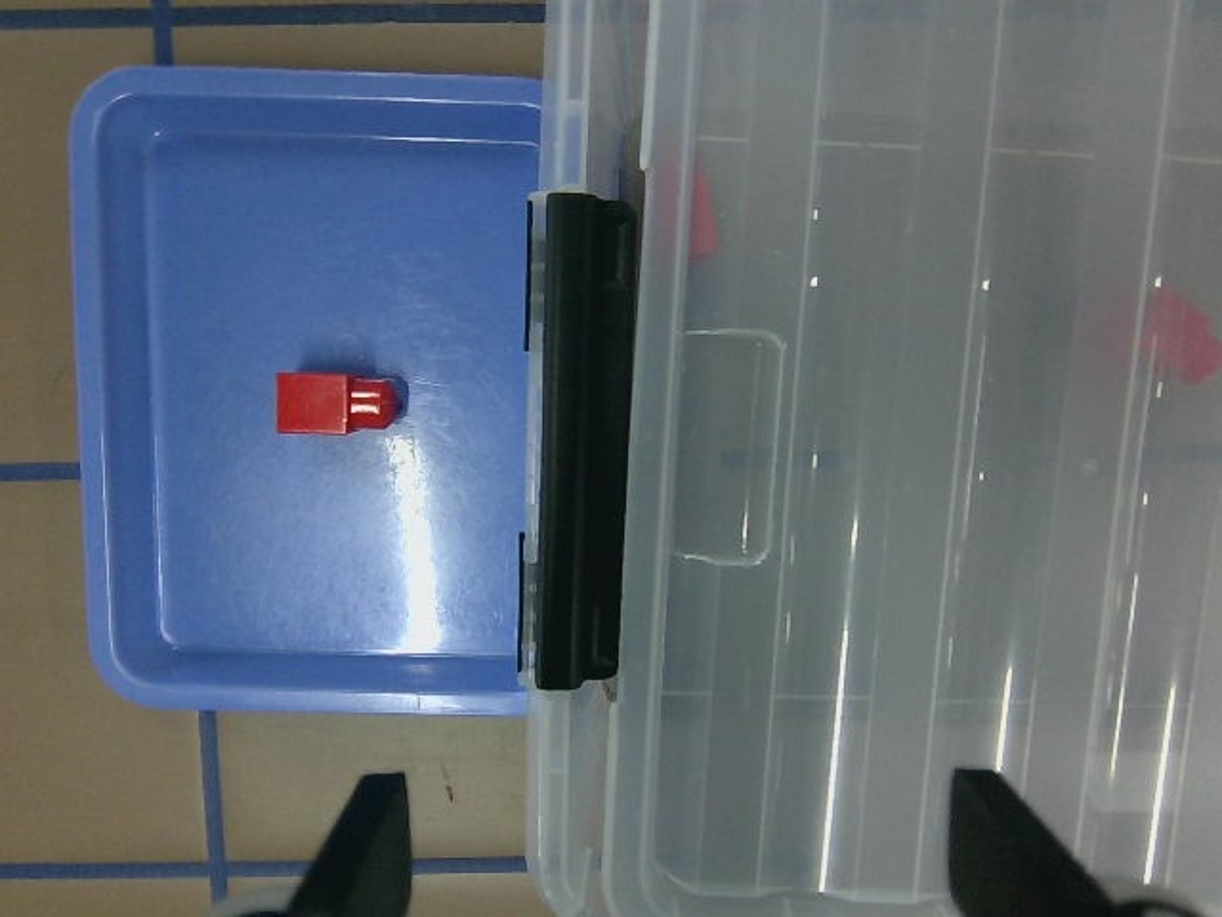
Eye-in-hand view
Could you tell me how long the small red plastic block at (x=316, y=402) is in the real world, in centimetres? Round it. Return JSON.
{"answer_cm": 6}
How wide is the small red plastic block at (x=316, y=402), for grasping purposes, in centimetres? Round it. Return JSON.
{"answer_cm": 3}
